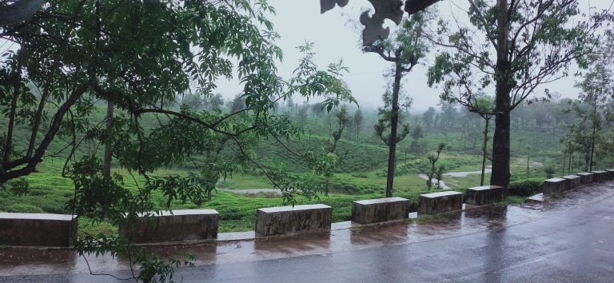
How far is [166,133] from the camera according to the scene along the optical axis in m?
3.01

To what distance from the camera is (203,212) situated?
26.1ft

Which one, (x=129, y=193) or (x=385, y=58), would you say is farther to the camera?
(x=385, y=58)

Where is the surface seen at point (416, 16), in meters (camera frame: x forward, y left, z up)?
(12.99, -3.30, 3.78)

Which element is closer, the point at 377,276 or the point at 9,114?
the point at 9,114

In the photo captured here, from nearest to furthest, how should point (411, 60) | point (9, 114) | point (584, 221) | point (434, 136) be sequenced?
point (9, 114), point (584, 221), point (411, 60), point (434, 136)

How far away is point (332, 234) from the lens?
8.97 m

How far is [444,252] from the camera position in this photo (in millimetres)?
8078

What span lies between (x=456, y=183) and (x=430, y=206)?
115 feet

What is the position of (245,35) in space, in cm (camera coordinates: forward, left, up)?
(369, 53, 91)

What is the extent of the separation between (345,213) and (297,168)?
29.5 meters

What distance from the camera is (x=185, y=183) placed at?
292 centimetres

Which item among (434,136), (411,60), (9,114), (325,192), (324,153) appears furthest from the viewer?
(434,136)

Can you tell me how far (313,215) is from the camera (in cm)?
898

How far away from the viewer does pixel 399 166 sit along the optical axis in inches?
1948

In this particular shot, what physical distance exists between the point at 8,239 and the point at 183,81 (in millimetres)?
5323

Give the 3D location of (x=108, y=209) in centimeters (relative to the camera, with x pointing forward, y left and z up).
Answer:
(267, 123, -42)

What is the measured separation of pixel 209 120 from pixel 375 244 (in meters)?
5.50

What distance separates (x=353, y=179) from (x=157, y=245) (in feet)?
115

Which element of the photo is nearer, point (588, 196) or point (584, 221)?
point (584, 221)

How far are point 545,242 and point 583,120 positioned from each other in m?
21.4

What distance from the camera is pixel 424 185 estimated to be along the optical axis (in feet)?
134

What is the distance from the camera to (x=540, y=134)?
71.9 m
